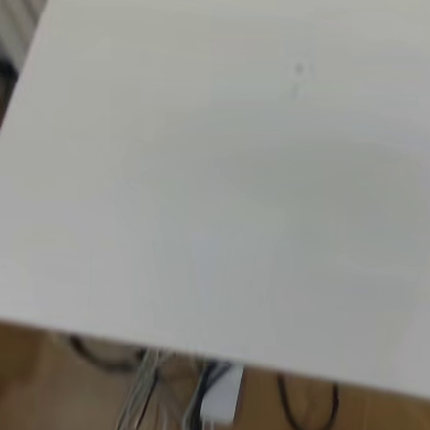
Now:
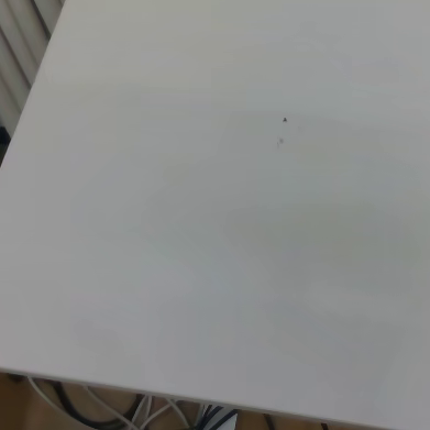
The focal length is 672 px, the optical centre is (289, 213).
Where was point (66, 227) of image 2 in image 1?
[73, 176]
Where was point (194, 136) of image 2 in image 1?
[205, 86]
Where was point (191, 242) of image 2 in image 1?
[201, 196]
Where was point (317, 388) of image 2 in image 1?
[324, 347]
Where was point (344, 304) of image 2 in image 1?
[355, 263]
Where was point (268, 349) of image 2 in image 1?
[276, 306]
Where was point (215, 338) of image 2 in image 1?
[222, 293]
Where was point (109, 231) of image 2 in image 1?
[117, 182]
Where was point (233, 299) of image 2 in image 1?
[242, 255]
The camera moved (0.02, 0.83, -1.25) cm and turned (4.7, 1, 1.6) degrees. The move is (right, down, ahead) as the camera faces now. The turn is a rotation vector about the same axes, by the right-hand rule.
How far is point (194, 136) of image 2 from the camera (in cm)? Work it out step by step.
Match in image 1: (205, 86)
Lens distortion: small
Without the rotation = (205, 86) rotated by (-4.7, -1, -1.6) degrees = (191, 145)
Shift in y = 145 - 136 = 9 px, too small to triangulate
Depth by eye: about 56.2 cm
